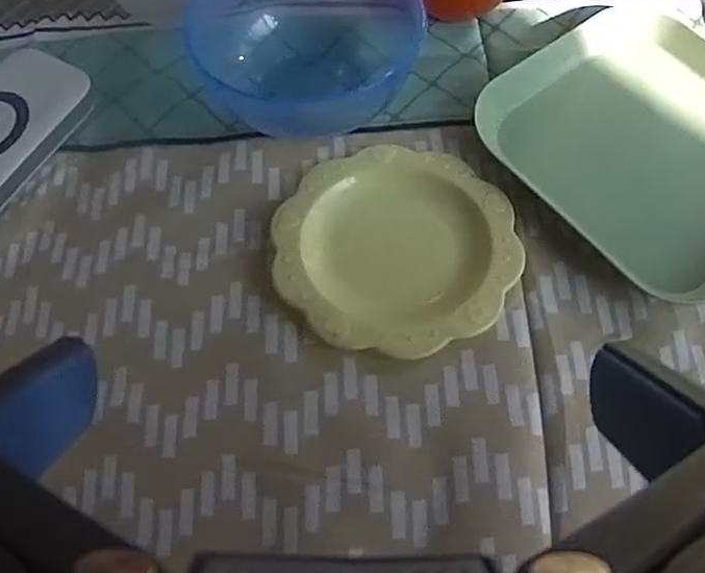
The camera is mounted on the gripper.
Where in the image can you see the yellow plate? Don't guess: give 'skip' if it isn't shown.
(397, 264)
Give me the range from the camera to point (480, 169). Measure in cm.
32.9 cm
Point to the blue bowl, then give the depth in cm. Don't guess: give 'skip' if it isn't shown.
(303, 40), 36.8 cm
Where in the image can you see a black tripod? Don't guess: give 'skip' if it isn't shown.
skip
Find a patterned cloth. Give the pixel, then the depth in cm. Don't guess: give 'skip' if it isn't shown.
(145, 282), 30.5 cm
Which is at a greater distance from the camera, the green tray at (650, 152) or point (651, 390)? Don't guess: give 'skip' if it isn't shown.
the green tray at (650, 152)
